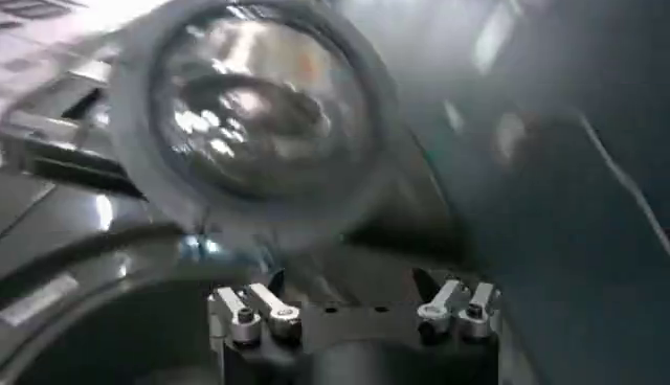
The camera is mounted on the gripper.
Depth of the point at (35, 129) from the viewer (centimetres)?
61.4
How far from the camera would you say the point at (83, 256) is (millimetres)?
479
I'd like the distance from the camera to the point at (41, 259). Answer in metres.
0.449
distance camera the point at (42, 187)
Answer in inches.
21.0
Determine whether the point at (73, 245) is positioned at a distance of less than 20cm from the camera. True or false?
false
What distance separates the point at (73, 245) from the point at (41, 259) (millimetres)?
39
